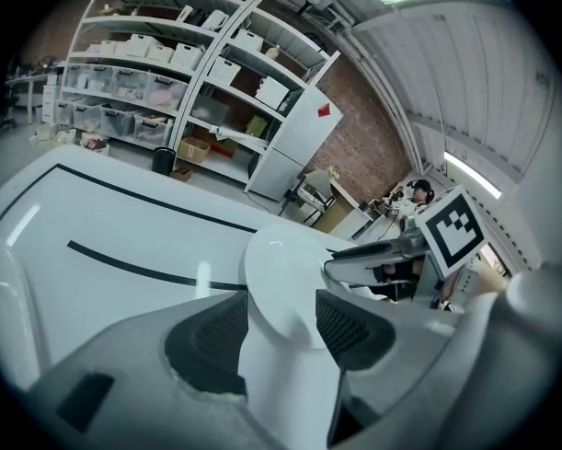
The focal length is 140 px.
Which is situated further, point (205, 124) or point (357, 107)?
point (357, 107)

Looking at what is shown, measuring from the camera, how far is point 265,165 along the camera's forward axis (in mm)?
1605

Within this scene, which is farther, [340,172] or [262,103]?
[340,172]

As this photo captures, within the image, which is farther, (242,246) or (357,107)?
(357,107)

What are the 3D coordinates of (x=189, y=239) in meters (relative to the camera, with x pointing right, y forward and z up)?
(-0.083, 0.113, -0.014)

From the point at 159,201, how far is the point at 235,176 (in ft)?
5.42

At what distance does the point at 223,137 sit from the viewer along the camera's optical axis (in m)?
1.16

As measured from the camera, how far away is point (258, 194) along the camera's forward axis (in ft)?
6.29

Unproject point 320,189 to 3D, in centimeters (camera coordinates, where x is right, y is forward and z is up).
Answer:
(55.6, 187.2, 50.5)

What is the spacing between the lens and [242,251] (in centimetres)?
13.9

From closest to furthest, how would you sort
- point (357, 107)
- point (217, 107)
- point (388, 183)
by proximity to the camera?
point (217, 107) < point (357, 107) < point (388, 183)

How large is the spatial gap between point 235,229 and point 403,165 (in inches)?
178.29

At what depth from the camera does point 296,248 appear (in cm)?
17.5

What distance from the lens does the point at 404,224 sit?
150mm

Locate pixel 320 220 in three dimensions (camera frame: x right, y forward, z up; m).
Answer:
(0.556, 1.905, 0.064)

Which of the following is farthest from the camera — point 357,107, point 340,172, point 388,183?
point 388,183

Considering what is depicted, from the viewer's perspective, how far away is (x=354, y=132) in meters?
2.04

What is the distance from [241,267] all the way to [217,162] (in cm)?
182.3

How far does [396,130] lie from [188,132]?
3781mm

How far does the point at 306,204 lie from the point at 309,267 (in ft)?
7.71

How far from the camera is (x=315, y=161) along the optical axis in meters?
2.34

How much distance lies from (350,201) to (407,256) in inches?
67.29

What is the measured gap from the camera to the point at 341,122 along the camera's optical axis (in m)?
1.90
